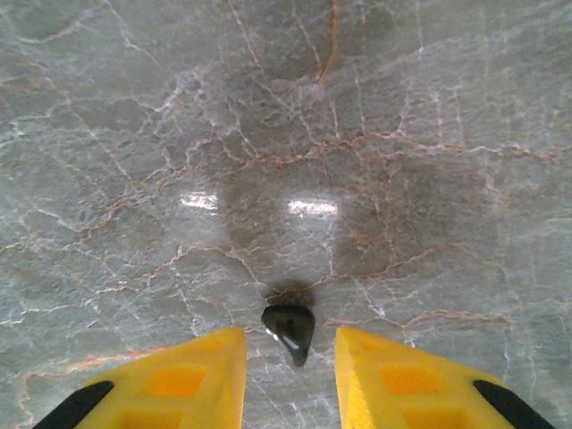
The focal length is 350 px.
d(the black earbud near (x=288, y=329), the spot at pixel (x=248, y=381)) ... 4.5 cm
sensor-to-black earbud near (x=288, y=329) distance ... 10.5 cm
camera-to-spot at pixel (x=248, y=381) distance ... 13.5 cm
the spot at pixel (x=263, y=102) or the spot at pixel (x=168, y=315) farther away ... the spot at pixel (x=168, y=315)
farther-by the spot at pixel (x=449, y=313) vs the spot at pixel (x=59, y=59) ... 3.1 cm
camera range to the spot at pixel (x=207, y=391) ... 6.1 cm
